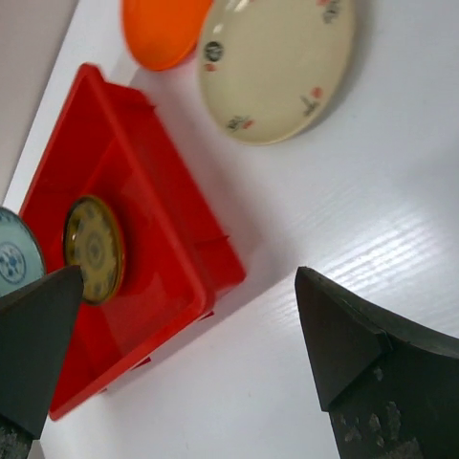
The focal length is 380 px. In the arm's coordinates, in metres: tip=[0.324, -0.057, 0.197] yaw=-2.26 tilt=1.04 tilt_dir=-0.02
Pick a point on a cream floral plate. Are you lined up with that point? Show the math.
Cream floral plate: pixel (279, 67)
Spot straight below the gripper: (377, 231)
Offset right in the image: about -0.084 m
Offset up in the image: about 0.130 m
Image right, in the arm's axes = (cos(yaw), sin(yaw)) = (cos(-2.26), sin(-2.26)) = (-0.636, -0.772)
Image up, in the arm's axes = (-sin(yaw), cos(yaw)) = (0.772, -0.636)
Move = offset right * image right + offset up * image up = -0.084 * (-0.636, -0.772) + 0.130 * (0.772, -0.636) = (0.154, -0.018) m
Goal = tip + move = (0.324, -0.057) + (0.154, -0.018) = (0.478, -0.075) m
Distance to move = sqrt(0.154^2 + (-0.018)^2) = 0.155 m
Lined up (within 0.02 m)? 0.155 >= 0.02, so no
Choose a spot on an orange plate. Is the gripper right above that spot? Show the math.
Orange plate: pixel (165, 29)
Spot straight below the gripper: (377, 231)
Offset right in the image: about -0.229 m
Offset up in the image: about 0.199 m
Image right, in the arm's axes = (cos(yaw), sin(yaw)) = (cos(-2.26), sin(-2.26)) = (-0.636, -0.772)
Image up, in the arm's axes = (-sin(yaw), cos(yaw)) = (0.772, -0.636)
Move = offset right * image right + offset up * image up = -0.229 * (-0.636, -0.772) + 0.199 * (0.772, -0.636) = (0.299, 0.050) m
Goal = tip + move = (0.324, -0.057) + (0.299, 0.050) = (0.623, -0.007) m
Distance to move = sqrt(0.299^2 + 0.050^2) = 0.303 m
Lined up (within 0.02 m)? 0.303 >= 0.02, so no
